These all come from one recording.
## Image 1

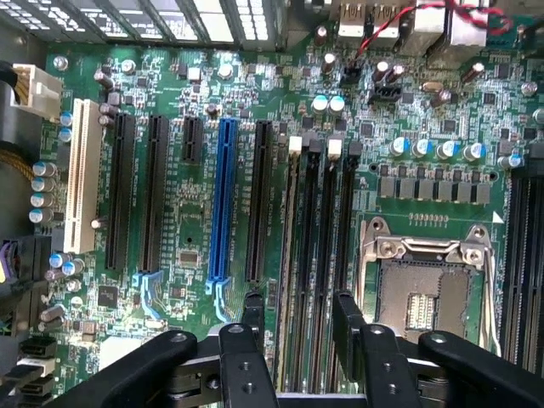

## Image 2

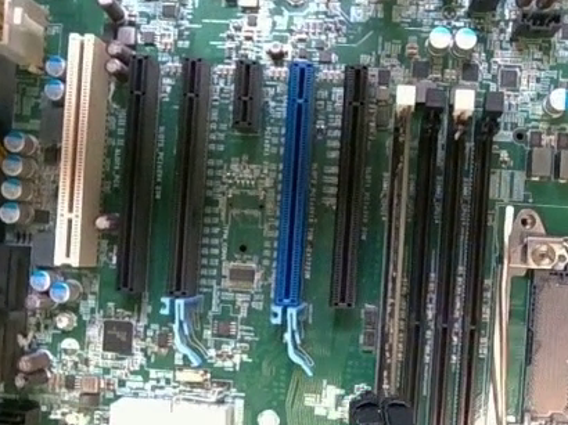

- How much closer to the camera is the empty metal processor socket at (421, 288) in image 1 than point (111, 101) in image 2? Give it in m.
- 0.038 m
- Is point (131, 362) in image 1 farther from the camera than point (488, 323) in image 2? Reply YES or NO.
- NO
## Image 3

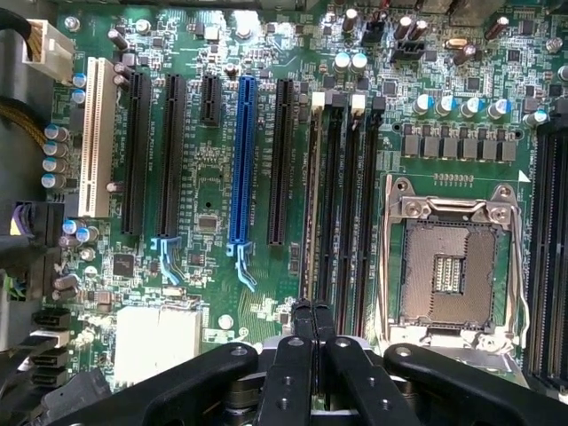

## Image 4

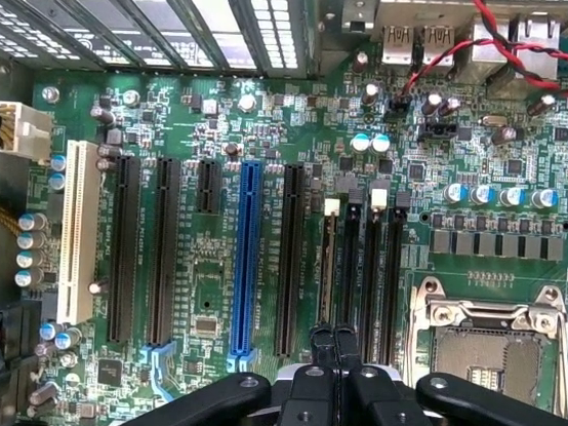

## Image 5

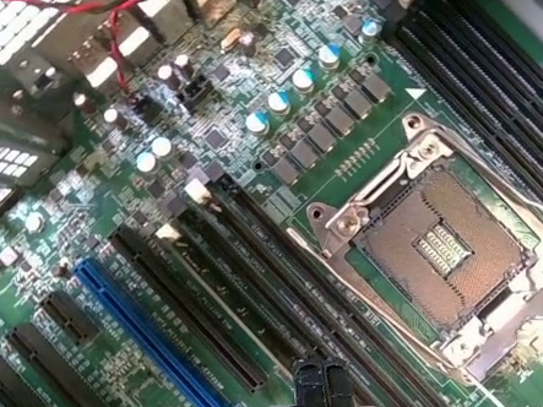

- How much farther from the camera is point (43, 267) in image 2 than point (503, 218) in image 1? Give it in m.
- 0.034 m
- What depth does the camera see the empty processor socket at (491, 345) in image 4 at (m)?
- approx. 0.181 m
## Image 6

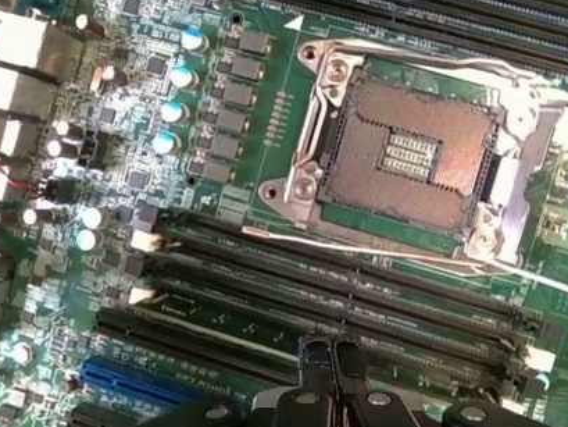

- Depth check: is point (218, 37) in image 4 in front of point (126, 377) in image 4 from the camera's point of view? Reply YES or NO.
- YES
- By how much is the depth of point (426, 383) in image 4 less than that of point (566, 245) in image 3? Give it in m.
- 0.084 m
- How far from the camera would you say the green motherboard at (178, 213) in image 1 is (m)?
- approx. 0.195 m
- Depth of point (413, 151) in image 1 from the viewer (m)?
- approx. 0.185 m
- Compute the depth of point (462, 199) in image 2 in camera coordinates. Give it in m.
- approx. 0.198 m
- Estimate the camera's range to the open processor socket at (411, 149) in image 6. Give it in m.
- approx. 0.206 m
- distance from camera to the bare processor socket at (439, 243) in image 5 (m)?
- approx. 0.200 m
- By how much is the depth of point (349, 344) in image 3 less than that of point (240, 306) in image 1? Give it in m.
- 0.080 m
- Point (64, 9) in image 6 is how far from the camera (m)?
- approx. 0.220 m
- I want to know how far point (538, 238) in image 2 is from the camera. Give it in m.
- approx. 0.191 m
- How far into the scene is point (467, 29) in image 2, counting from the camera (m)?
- approx. 0.199 m
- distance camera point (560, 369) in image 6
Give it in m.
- approx. 0.203 m
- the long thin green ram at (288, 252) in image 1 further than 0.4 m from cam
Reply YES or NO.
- NO
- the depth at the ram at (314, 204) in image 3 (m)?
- approx. 0.191 m
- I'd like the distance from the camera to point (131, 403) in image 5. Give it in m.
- approx. 0.204 m
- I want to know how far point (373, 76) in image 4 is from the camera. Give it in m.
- approx. 0.193 m
